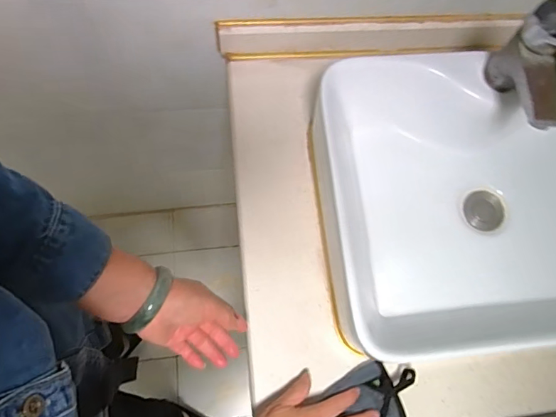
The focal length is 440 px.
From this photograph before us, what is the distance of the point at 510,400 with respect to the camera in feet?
1.86

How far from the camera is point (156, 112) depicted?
88.9 cm

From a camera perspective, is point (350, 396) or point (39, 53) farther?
point (39, 53)

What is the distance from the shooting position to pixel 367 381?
550 millimetres

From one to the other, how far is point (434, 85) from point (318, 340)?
0.37m

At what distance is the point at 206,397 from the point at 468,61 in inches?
42.69

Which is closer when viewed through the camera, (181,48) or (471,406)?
(471,406)

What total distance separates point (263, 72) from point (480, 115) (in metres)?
0.33

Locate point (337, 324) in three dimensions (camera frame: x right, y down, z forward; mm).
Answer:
(79, 153, 582)

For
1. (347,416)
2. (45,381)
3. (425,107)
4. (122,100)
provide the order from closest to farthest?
(45,381) → (347,416) → (425,107) → (122,100)

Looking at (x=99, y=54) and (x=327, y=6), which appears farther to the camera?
(x=99, y=54)

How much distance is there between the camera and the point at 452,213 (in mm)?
639

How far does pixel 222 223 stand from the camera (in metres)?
1.38

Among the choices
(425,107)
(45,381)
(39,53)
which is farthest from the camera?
(39,53)

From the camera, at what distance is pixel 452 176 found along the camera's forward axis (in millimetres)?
641

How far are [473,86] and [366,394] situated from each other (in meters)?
0.42

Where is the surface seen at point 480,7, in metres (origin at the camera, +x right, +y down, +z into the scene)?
(0.329, -0.327, 0.690)

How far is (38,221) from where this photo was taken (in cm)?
36.5

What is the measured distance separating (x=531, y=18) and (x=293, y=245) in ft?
1.30

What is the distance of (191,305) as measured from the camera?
1.451 ft

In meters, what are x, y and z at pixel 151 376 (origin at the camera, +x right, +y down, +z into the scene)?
(-0.336, 0.448, 1.204)

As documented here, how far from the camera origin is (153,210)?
1.37 metres

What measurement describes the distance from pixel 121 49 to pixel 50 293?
48.3 centimetres
